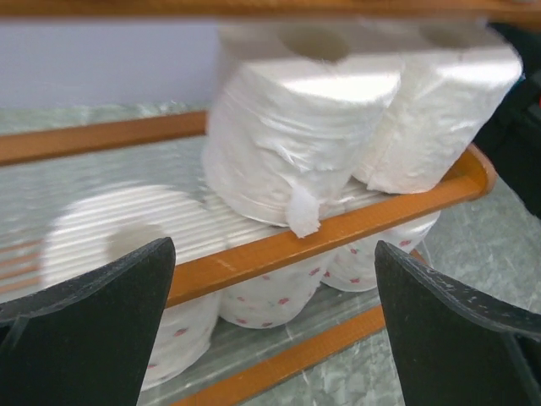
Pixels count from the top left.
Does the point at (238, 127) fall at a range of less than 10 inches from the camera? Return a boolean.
True
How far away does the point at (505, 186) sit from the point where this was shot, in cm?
The point at (505, 186) sits about 56.9 centimetres away.
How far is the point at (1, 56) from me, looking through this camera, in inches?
Depth: 16.7 inches.
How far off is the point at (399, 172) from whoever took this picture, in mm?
Roughly 262 millimetres.
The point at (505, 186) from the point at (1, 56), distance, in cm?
I get 71.5 centimetres.
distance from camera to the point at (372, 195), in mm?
Roughly 276 millimetres.
